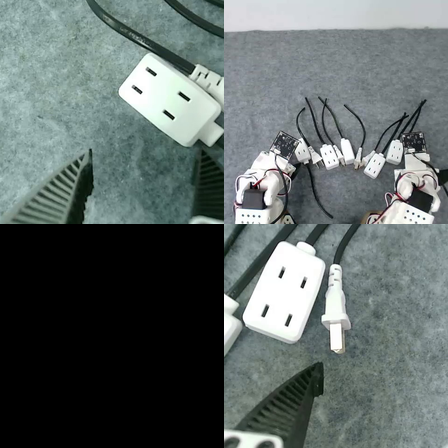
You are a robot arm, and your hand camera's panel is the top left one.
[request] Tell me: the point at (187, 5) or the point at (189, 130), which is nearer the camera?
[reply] the point at (189, 130)
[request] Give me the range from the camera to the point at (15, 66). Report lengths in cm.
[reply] 18.7 cm
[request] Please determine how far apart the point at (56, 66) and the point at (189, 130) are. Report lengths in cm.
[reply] 10.2 cm
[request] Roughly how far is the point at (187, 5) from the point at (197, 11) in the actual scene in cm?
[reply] 0.8 cm
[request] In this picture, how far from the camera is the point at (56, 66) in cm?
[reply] 17.8 cm
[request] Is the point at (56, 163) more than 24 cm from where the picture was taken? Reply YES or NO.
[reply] NO
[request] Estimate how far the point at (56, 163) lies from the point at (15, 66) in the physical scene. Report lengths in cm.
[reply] 7.9 cm
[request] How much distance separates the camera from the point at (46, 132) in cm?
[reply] 16.9 cm
